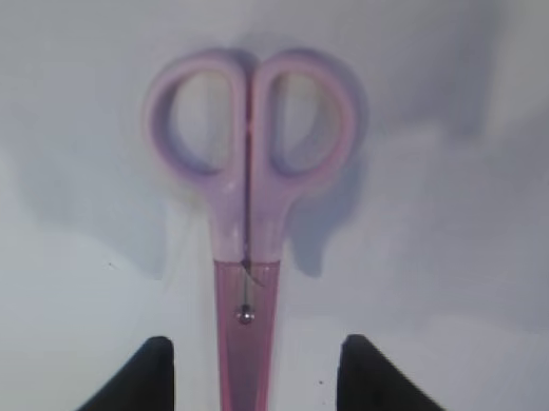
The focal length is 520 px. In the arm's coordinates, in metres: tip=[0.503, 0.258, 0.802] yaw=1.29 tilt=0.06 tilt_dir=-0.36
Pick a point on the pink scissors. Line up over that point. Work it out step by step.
Pink scissors: at (249, 195)
Going straight down, the gripper lands at: (256, 296)
Error right in the picture: about -0.001 m
Error up in the picture: about 0.030 m
Picture right, in the arm's axes = (cos(yaw), sin(yaw)) = (cos(1.29), sin(1.29)) = (0.277, 0.961)
Picture up, in the arm's axes = (-sin(yaw), cos(yaw)) = (-0.961, 0.277)
Move = error right * picture right + error up * picture up = -0.001 * (0.277, 0.961) + 0.030 * (-0.961, 0.277) = (-0.029, 0.007) m
Target = tip + move = (0.503, 0.258) + (-0.029, 0.007) = (0.474, 0.265) m
Length of the move = sqrt((-0.029)^2 + 0.007^2) = 0.030 m
Lined up before moving (within 0.02 m)? 0.030 >= 0.02, so no
